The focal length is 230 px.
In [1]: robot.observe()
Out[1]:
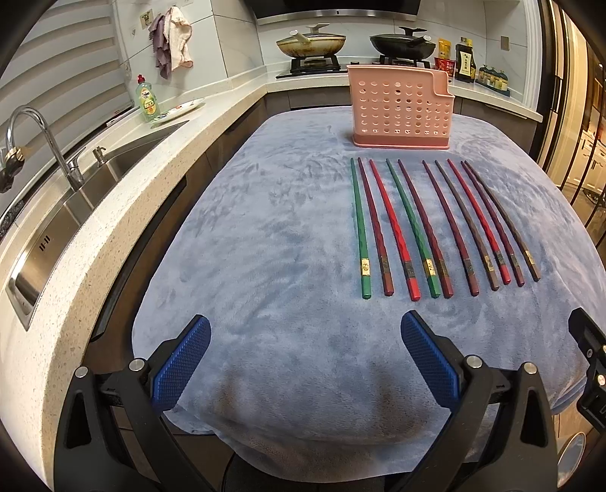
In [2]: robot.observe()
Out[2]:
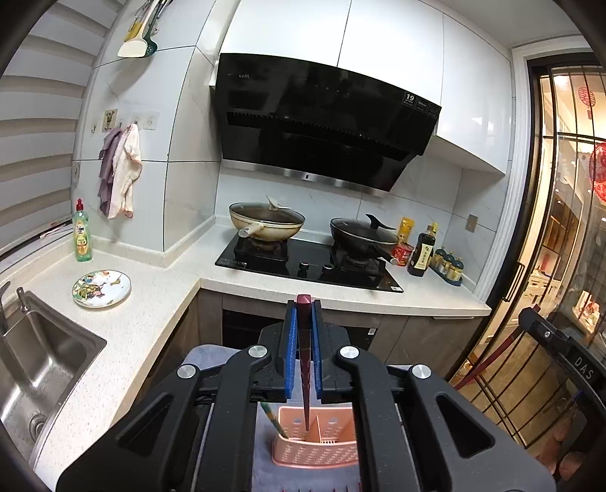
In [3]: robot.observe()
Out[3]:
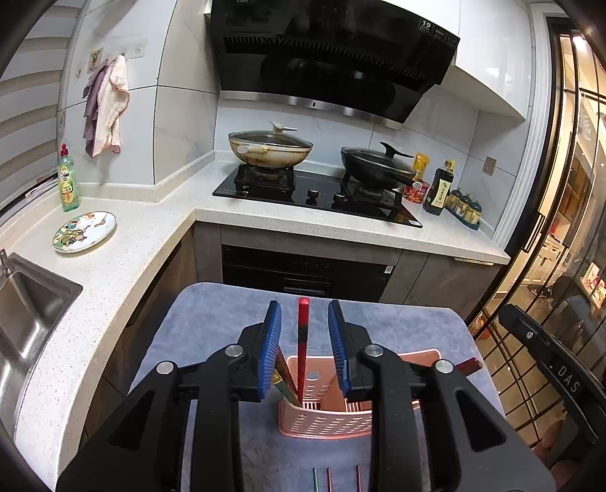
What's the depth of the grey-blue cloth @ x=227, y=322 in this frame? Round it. 41cm
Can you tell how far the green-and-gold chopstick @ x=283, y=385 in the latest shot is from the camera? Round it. 15cm
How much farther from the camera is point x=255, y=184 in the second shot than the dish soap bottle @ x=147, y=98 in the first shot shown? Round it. 56cm
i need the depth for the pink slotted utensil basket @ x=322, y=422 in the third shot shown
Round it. 20cm
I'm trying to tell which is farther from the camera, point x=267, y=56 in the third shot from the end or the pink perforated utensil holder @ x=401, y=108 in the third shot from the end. point x=267, y=56 in the third shot from the end
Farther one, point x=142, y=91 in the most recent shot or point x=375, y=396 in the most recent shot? point x=142, y=91 in the most recent shot
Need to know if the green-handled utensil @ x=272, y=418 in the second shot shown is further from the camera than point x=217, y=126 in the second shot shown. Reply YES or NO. NO
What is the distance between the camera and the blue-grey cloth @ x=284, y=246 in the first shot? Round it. 25cm
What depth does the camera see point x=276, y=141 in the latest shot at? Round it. 72cm
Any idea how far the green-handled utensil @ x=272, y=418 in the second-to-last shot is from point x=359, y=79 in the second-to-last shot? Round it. 97cm
